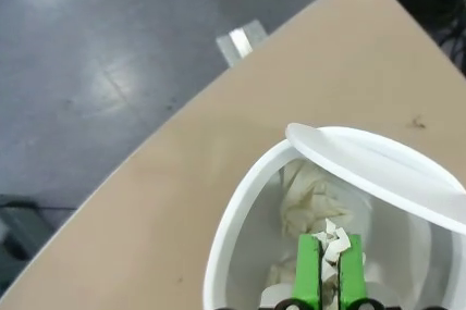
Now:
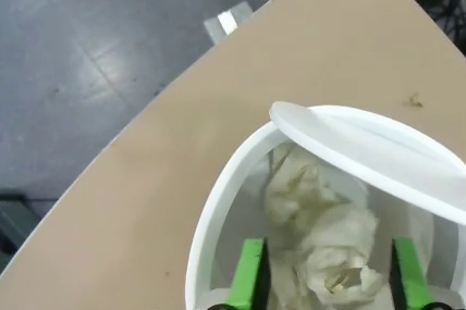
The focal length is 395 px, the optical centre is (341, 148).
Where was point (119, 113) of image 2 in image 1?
[131, 126]
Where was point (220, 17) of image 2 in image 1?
[232, 36]
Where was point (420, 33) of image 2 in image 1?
[425, 58]
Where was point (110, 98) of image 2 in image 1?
[123, 111]
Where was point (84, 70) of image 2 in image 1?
[97, 82]
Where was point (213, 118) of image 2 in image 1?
[229, 135]
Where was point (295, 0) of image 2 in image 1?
[307, 26]
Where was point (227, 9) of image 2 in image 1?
[239, 26]
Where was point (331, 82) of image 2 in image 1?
[339, 104]
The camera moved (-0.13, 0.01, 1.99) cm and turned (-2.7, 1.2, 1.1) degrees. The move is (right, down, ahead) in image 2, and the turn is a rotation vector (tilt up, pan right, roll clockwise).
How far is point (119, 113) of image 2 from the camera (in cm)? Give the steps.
Match in image 1: (131, 126)
Lens distortion: too large to triangulate
Estimated depth ~ 105.6 cm
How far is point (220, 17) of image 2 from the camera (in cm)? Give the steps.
Match in image 1: (232, 36)
Lens distortion: too large to triangulate
Estimated depth ~ 116.7 cm
